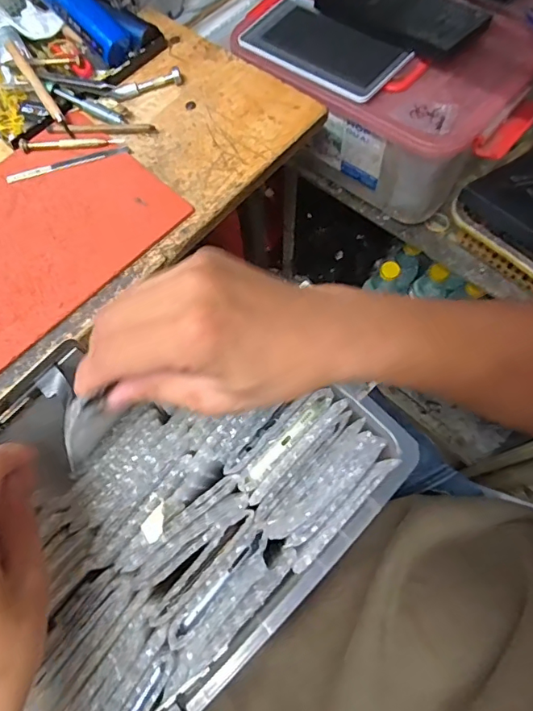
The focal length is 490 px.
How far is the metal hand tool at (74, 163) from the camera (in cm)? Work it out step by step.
Edges: (6, 181), (127, 147)
Physical size across the view ≈ 12.9 cm
Apparent size = √((127 - 6)² + (181 - 147)²) = 126 px
Depth = focal length · physical size / apparent size = 490 · 12.9 / 126 = 50.2 cm
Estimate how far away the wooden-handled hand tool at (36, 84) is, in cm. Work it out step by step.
Edges: (8, 42), (74, 139)
Physical size across the view ≈ 12.4 cm
Apparent size = √((74 - 8)² + (139 - 42)²) = 117 px
Depth = focal length · physical size / apparent size = 490 · 12.4 / 117 = 51.9 cm
